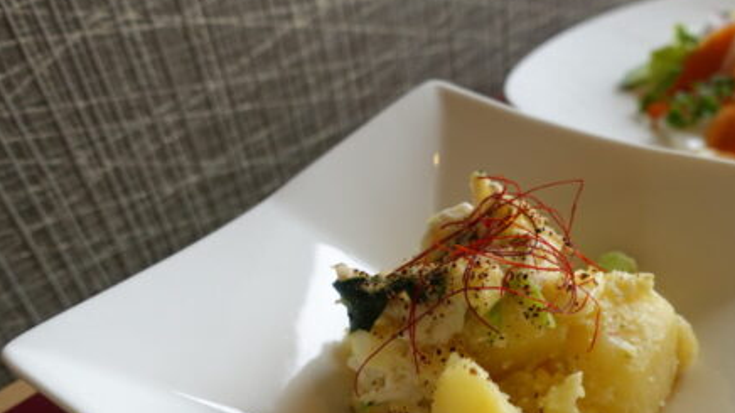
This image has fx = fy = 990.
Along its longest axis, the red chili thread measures 0.06 m.
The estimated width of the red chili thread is 0.04 m.
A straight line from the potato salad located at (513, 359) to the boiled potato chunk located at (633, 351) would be 0.03 m long.
